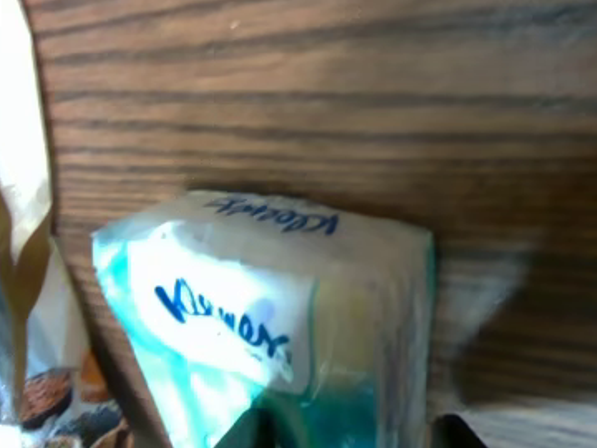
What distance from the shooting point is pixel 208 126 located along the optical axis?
0.329 ft

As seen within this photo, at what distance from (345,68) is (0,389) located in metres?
0.11

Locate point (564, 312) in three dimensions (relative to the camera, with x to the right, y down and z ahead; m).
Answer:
(0.041, 0.014, 0.078)

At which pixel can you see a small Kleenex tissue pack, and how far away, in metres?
[259,302], 0.079 metres

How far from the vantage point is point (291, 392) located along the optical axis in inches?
3.20

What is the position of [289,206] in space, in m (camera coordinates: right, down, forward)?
(-0.001, -0.003, 0.095)

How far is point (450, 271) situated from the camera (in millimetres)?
86

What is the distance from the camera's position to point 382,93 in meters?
0.08

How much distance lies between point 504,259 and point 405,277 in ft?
0.05

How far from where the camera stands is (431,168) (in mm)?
80

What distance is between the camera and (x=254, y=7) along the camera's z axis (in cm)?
8.4

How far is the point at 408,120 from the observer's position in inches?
3.09

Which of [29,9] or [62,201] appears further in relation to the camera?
[62,201]

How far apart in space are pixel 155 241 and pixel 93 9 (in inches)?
1.77

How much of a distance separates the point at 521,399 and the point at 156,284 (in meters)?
0.07

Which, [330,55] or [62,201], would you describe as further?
[62,201]

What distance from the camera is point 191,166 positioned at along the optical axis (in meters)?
0.11

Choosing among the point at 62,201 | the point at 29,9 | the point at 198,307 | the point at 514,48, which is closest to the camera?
the point at 514,48
